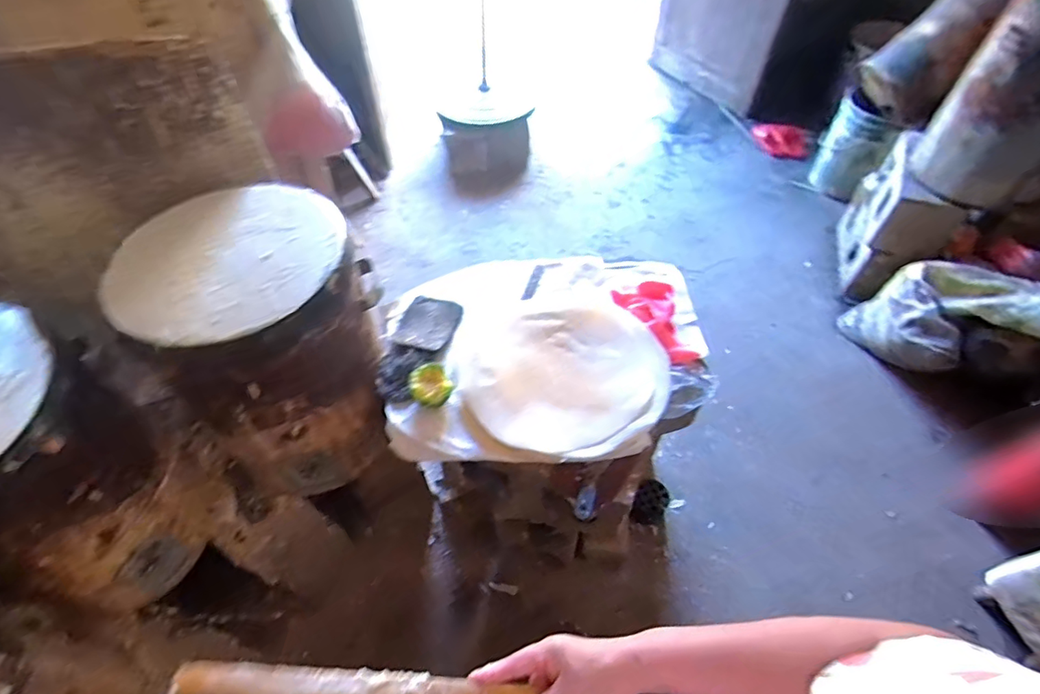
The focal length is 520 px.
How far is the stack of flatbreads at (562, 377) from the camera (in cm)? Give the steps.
Opposite edges: (456, 375), (670, 377)
Real size ≈ 41.6 cm
Size in the image = sqrt((670 - 456)^2 + (377 - 375)^2) = 214 px
Depth = focal length * real size / size in the image = 520 * 41.6 / 214 = 101.1 cm
